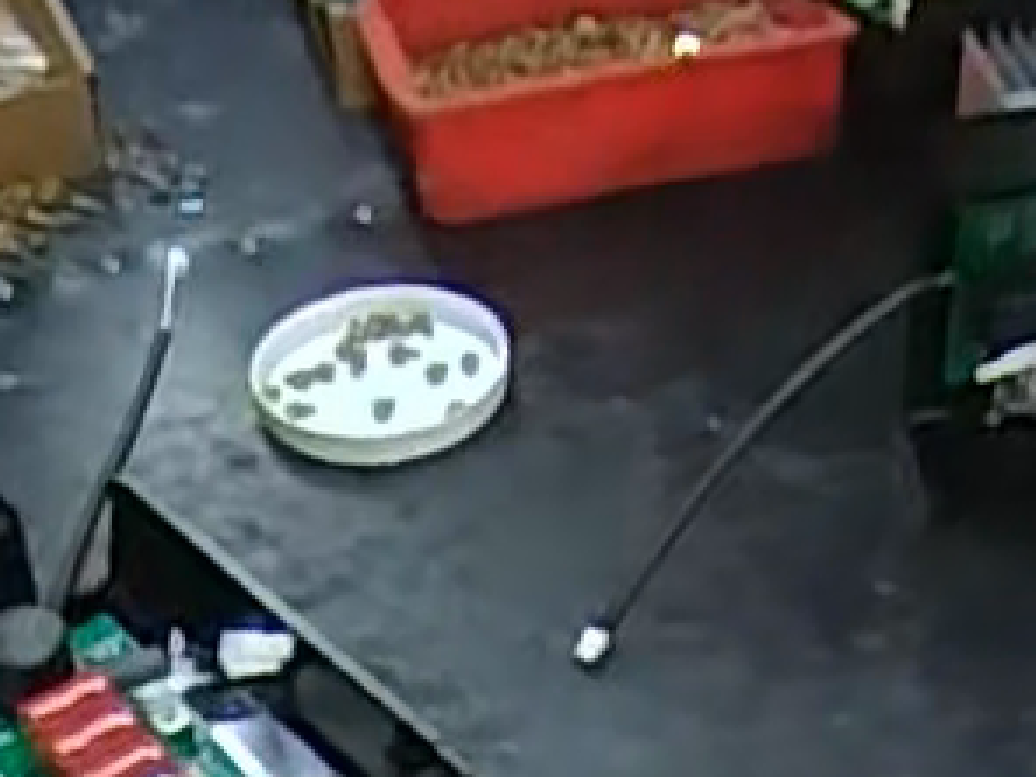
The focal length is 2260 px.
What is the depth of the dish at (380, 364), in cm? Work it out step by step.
Endpoints: (248, 375), (512, 375)
Actual size ≈ 10.7 cm
Size in the image = 512 − 248 = 264 px
Depth = focal length × actual size ÷ size in the image = 2260 × 10.7 ÷ 264 = 91.6 cm
